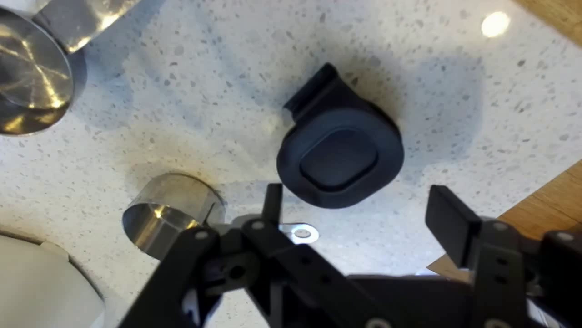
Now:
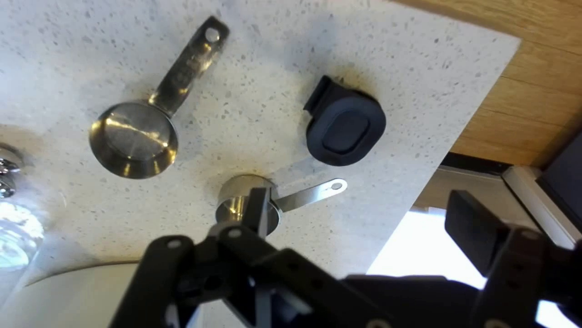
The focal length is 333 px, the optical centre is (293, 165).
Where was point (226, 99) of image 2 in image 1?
[175, 57]
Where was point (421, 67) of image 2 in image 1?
[481, 99]
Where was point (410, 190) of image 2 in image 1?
[405, 266]
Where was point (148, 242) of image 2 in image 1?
[45, 221]
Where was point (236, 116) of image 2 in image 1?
[185, 88]
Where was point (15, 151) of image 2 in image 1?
out of view
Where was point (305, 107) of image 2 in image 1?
[288, 105]
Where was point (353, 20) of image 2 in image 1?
out of view
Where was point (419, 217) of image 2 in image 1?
hidden
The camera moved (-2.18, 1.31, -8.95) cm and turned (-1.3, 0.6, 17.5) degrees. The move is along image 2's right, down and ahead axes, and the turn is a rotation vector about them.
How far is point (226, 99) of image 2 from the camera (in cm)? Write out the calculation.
Match in image 1: (175, 57)
Lens distortion: small
Without the rotation = (175, 57) rotated by (1.3, -0.6, -17.5) degrees = (142, 90)
Shift in x = 142 - 226 = -84 px
Pixels from centre = 142 - 293 = -151 px
Depth = (focal length * move right - pixels from centre * move ahead) / shift = (333 * (-2.18) - (-151) * (-8.95)) / (-84) = (-725.94 - 1351.45) / (-84) = -2077.39 / (-84) = 24.7 cm
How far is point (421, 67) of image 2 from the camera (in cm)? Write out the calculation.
Match in image 1: (481, 99)
Lens distortion: small
Without the rotation = (481, 99) rotated by (1.3, -0.6, -17.5) degrees = (448, 38)
Shift in y = 38 - 67 = -29 px
Pixels from centre = 38 - 165 = -127 px
Depth = (focal length * move down - pixels from centre * move ahead) / shift = (333 * 1.31 - (-127) * (-8.95)) / (-29) = (436.23 - 1136.65) / (-29) = -700.42 / (-29) = 24.2 cm
